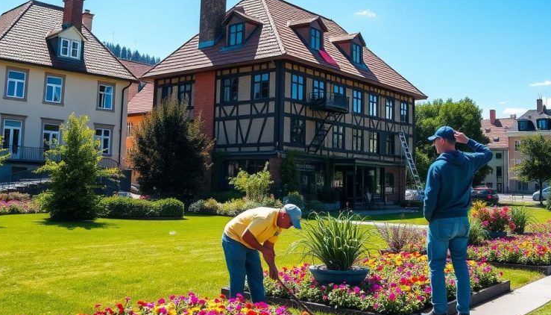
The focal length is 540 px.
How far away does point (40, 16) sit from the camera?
33.7 m

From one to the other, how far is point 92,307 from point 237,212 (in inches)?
667

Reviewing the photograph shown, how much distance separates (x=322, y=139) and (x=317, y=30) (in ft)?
22.3

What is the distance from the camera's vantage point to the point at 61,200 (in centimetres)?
1866

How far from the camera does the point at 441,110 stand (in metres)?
57.8

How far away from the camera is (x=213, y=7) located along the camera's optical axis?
32.2 metres

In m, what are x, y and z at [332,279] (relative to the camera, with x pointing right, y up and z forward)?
(0.76, -1.63, 7.20)

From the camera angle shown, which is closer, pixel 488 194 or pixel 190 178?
pixel 190 178

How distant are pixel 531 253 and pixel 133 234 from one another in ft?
34.4

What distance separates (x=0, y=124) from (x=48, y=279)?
2384 centimetres

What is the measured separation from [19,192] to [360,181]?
19.2 meters

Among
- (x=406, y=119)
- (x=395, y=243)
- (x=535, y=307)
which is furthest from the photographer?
(x=406, y=119)

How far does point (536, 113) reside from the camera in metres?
69.1

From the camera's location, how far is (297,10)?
117ft

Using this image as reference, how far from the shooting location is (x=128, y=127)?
42.8 m

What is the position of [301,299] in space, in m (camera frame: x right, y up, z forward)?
(0.35, -1.87, 7.15)

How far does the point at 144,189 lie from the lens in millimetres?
27082

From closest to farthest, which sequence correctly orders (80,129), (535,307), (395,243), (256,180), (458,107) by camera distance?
1. (535,307)
2. (395,243)
3. (80,129)
4. (256,180)
5. (458,107)

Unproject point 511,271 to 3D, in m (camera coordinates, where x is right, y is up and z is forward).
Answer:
(4.36, -2.10, 9.75)

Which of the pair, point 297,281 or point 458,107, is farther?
point 458,107

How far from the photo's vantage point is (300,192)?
29186 millimetres

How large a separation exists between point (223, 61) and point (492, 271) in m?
24.0
